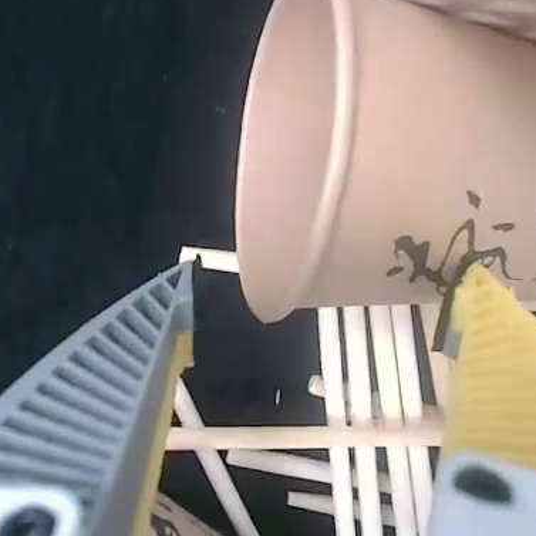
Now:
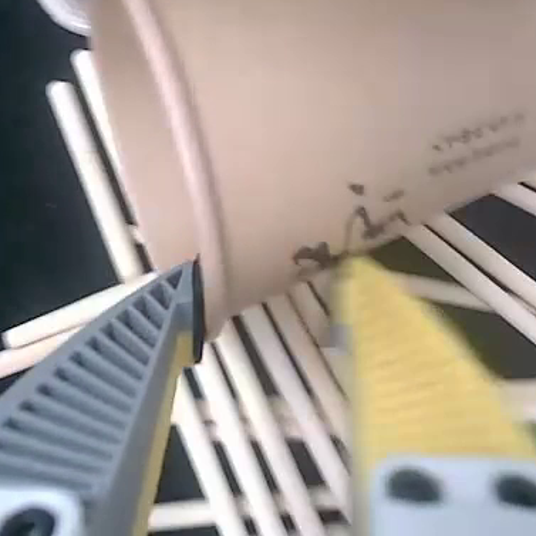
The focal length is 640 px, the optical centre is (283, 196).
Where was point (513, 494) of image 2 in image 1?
on the gripper
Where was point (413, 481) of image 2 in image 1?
on the gripper
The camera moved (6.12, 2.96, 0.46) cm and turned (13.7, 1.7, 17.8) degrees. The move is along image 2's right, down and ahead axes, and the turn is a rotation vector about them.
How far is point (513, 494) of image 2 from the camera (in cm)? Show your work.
Match in image 1: it moves with the camera, so can't triangulate
Depth ≈ 7.7 cm
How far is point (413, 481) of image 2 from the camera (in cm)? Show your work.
Match in image 1: it moves with the camera, so can't triangulate
Depth ≈ 7.8 cm
